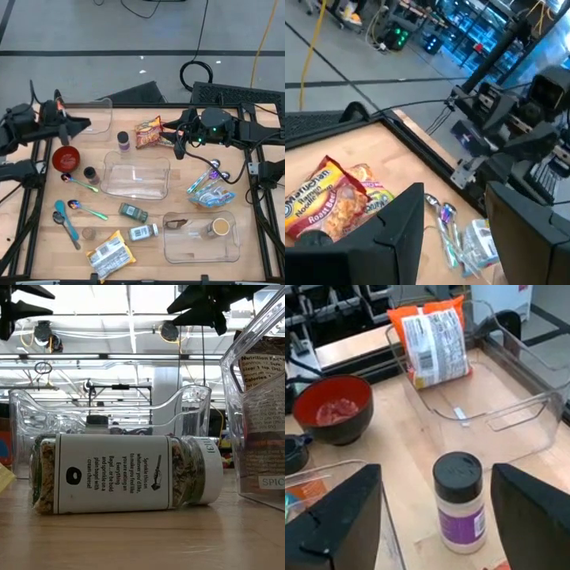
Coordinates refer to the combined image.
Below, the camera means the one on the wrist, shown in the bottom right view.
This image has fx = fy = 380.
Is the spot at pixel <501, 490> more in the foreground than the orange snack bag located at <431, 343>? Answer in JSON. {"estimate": true}
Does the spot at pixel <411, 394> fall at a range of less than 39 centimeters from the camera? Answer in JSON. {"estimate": false}
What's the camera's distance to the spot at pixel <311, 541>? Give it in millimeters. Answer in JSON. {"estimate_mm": 61}
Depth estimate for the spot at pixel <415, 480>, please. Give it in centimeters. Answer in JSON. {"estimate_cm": 48.1}
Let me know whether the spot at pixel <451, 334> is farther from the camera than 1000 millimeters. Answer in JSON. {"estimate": false}
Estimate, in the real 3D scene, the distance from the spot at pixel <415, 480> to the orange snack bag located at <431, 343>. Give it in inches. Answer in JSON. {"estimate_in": 8.1}
